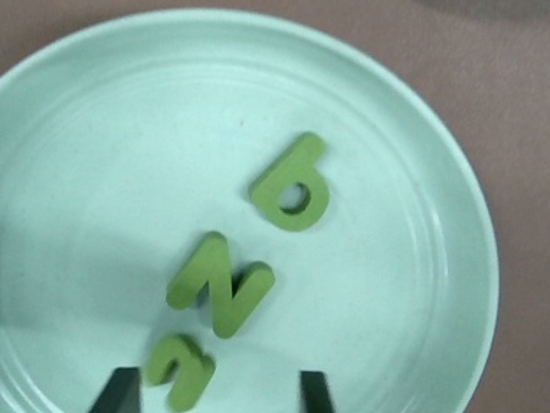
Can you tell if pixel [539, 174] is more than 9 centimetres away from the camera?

Yes

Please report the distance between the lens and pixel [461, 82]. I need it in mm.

Around 197 millimetres

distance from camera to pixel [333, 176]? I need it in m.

Around 0.196 metres

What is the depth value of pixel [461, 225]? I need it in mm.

Around 190 millimetres

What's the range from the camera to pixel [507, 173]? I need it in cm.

Around 20.7 centimetres

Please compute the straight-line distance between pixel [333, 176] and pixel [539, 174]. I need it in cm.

Around 7.8 centimetres

